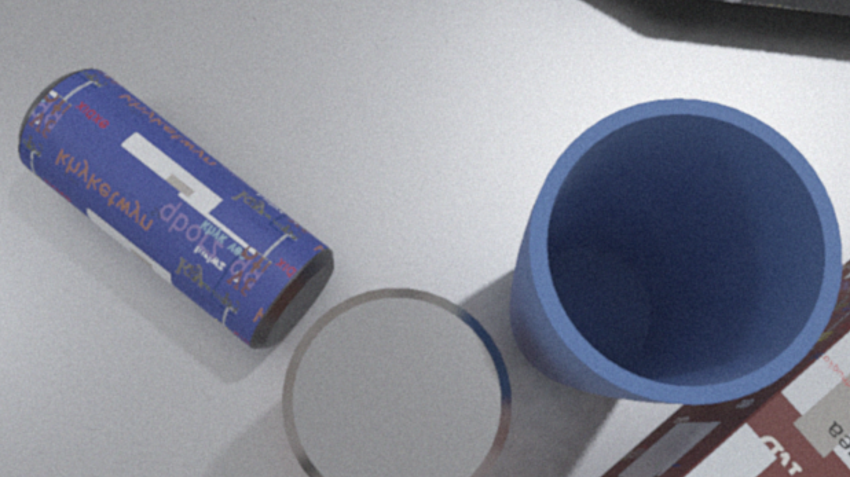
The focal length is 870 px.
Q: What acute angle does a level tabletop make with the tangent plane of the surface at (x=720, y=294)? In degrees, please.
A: 85°
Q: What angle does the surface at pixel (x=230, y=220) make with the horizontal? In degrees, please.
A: 18°
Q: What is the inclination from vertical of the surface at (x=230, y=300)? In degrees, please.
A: 51°
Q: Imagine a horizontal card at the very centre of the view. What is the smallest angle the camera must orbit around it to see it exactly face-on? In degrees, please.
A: 13°
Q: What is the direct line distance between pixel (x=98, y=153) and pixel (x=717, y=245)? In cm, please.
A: 24 centimetres
